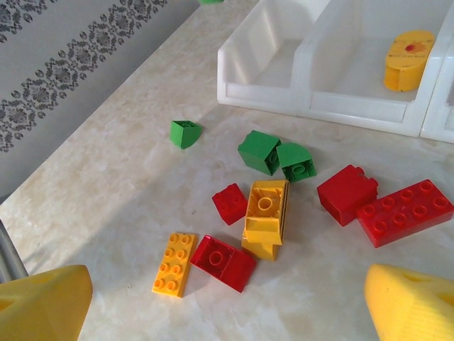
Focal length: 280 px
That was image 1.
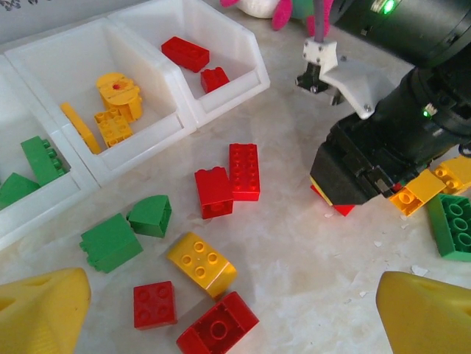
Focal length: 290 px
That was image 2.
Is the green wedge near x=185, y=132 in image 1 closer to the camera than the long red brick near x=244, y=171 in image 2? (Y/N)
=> N
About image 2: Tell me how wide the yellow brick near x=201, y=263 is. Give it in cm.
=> 3.1 cm
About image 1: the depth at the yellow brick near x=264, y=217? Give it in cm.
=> 24.7 cm
